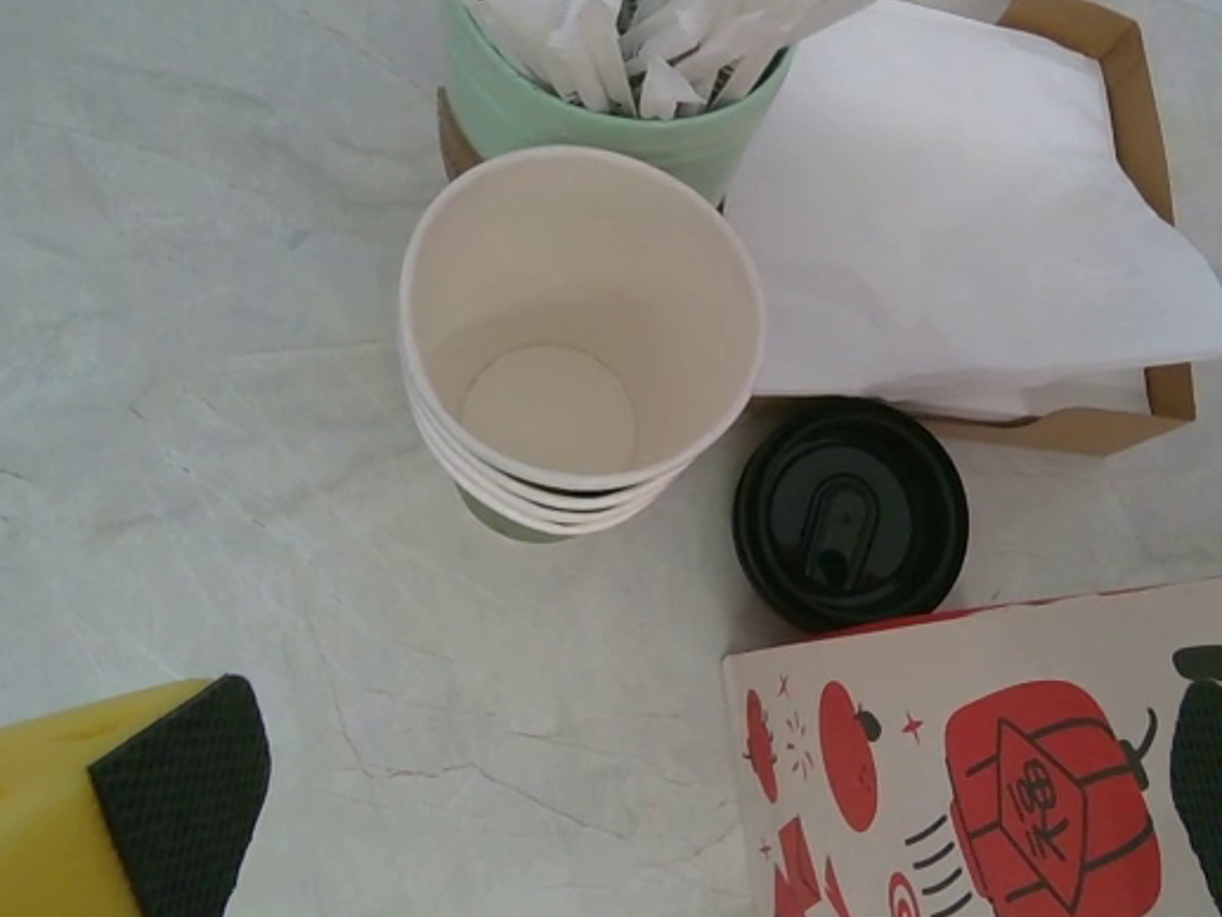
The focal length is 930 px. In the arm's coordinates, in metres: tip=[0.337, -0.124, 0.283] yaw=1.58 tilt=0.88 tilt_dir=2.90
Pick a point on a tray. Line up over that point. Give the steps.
Tray: pixel (1133, 95)
Going straight down, the gripper lands at: (508, 753)
Gap right in the image ~ 0.272 m
Gap up in the image ~ 0.294 m
Image right, in the arm's axes = (cos(yaw), sin(yaw)) = (cos(1.58), sin(1.58)) = (-0.009, 1.000)
Image up, in the arm's axes = (-sin(yaw), cos(yaw)) = (-1.000, -0.009)
Move = gap right * image right + gap up * image up = 0.272 * (-0.009, 1.000) + 0.294 * (-1.000, -0.009) = (-0.296, 0.269) m
New position = tip + move = (0.337, -0.124) + (-0.296, 0.269) = (0.041, 0.145) m
Length of the move = sqrt((-0.296)**2 + 0.269**2) = 0.400 m
Lined up already (within 0.02 m)? 0.400 >= 0.02, so no
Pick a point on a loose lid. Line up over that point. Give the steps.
Loose lid: pixel (849, 511)
Going straight down, the gripper lands at: (508, 753)
Gap right in the image ~ 0.125 m
Gap up in the image ~ 0.088 m
Image right, in the arm's axes = (cos(yaw), sin(yaw)) = (cos(1.58), sin(1.58)) = (-0.009, 1.000)
Image up, in the arm's axes = (-sin(yaw), cos(yaw)) = (-1.000, -0.009)
Move = gap right * image right + gap up * image up = 0.125 * (-0.009, 1.000) + 0.088 * (-1.000, -0.009) = (-0.089, 0.124) m
New position = tip + move = (0.337, -0.124) + (-0.089, 0.124) = (0.248, 0.000) m
Length of the move = sqrt((-0.089)**2 + 0.124**2) = 0.153 m
Lined up already (within 0.02 m)? 0.153 >= 0.02, so no
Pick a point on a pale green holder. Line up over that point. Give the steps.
Pale green holder: pixel (502, 81)
Going straight down, the gripper lands at: (508, 753)
Gap right in the image ~ -0.026 m
Gap up in the image ~ 0.161 m
Image right, in the arm's axes = (cos(yaw), sin(yaw)) = (cos(1.58), sin(1.58)) = (-0.009, 1.000)
Image up, in the arm's axes = (-sin(yaw), cos(yaw)) = (-1.000, -0.009)
Move = gap right * image right + gap up * image up = -0.026 * (-0.009, 1.000) + 0.161 * (-1.000, -0.009) = (-0.161, -0.027) m
New position = tip + move = (0.337, -0.124) + (-0.161, -0.027) = (0.176, -0.151) m
Length of the move = sqrt((-0.161)**2 + (-0.027)**2) = 0.163 m
Lined up already (within 0.02 m)? 0.163 >= 0.02, so no
